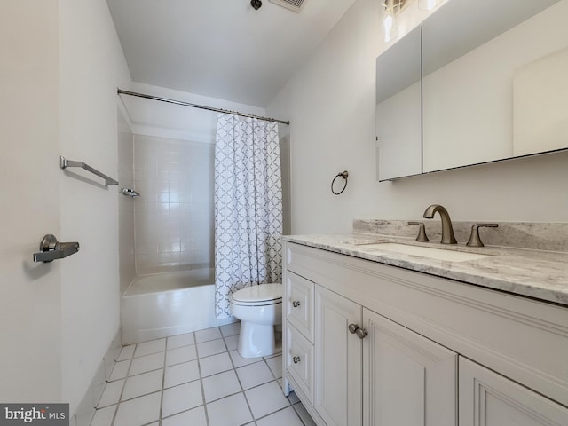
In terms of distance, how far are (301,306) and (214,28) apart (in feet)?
6.49

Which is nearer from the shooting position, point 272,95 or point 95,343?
point 95,343

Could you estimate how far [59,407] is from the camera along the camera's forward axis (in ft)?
2.02

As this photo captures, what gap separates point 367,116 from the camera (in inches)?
52.4

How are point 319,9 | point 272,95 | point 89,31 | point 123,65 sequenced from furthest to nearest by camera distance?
1. point 272,95
2. point 123,65
3. point 319,9
4. point 89,31

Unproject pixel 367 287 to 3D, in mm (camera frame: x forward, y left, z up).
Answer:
(709, -275, -246)

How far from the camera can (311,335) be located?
998 millimetres

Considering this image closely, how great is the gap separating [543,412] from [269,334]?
4.95ft

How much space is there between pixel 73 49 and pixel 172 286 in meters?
1.89

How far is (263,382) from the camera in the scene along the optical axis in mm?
1330

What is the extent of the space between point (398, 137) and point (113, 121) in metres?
1.94

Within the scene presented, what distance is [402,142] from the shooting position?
114cm

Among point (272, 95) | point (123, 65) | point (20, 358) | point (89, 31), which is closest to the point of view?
point (20, 358)

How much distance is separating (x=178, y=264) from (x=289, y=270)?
77.6 inches

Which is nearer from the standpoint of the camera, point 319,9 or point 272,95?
point 319,9

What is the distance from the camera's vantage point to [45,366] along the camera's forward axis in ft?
1.84

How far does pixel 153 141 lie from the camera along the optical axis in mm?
2492

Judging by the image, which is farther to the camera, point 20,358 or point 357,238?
point 357,238

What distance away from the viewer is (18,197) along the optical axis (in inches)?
18.8

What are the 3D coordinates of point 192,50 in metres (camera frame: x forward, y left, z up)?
(1.80, 0.76, 1.35)

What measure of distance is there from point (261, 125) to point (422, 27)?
141 centimetres

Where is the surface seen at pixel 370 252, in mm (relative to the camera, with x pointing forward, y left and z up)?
(704, -281, -128)

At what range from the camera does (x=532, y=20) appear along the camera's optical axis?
0.72 meters
